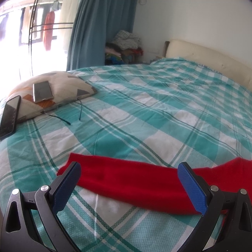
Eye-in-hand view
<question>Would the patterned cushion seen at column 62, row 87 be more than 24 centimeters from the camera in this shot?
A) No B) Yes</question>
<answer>B)</answer>
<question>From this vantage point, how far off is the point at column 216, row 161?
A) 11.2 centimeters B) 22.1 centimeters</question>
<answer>B)</answer>
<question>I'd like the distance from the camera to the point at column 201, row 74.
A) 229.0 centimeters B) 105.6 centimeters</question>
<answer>B)</answer>
